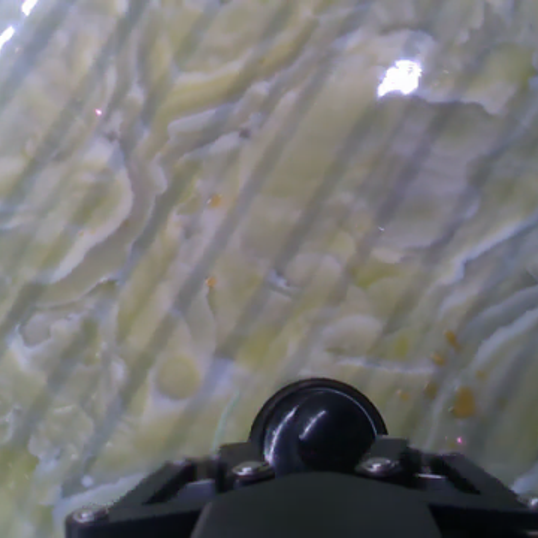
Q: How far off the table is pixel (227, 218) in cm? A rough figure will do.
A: 0 cm.
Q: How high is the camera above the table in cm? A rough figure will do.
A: 41 cm.
